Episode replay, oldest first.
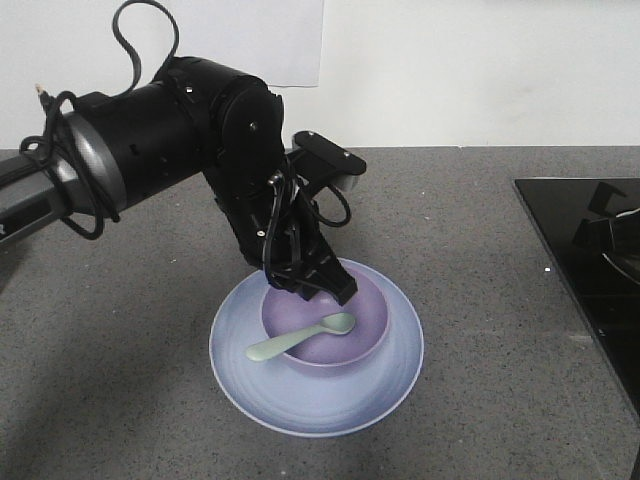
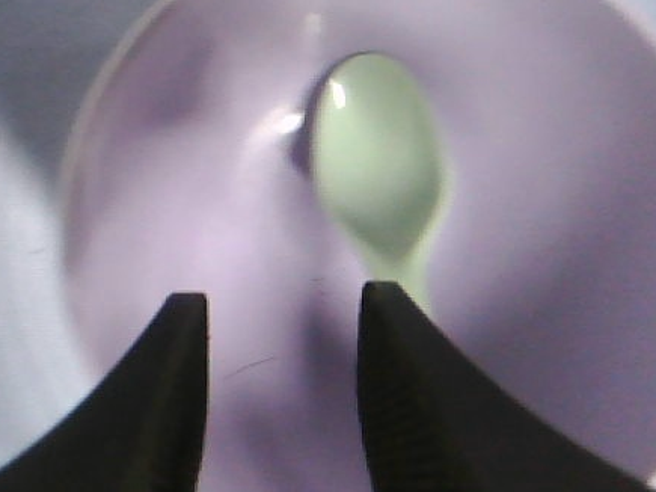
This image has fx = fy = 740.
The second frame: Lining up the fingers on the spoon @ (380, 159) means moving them 3 centimetres to the right and 0 centimetres up.
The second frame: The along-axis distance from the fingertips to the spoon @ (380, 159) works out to 7 centimetres.
